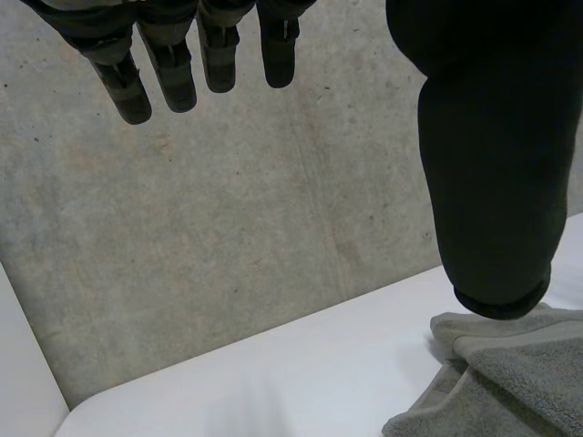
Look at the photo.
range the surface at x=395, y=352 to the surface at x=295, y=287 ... 25.1 cm.
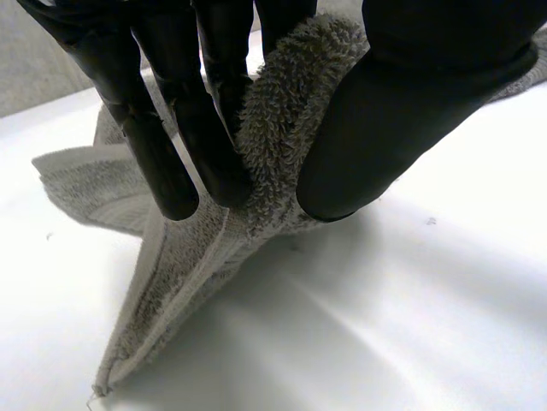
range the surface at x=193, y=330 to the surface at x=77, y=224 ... 15.2 cm.
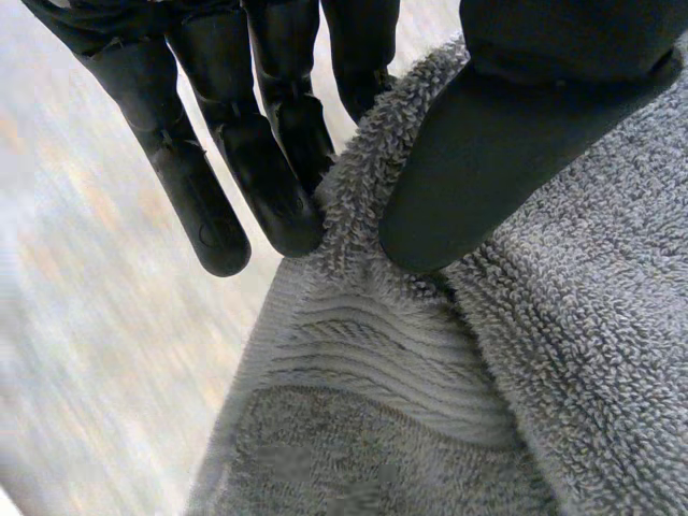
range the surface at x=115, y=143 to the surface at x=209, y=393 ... 36.0 cm.
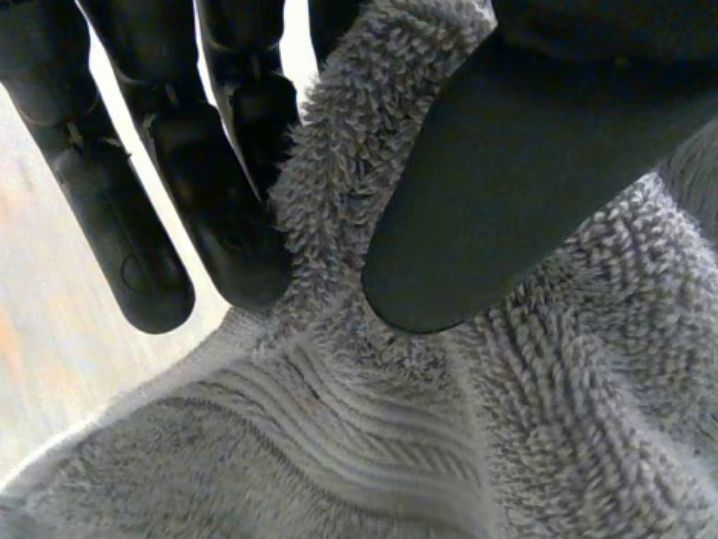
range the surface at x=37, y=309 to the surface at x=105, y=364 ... 9.0 cm.
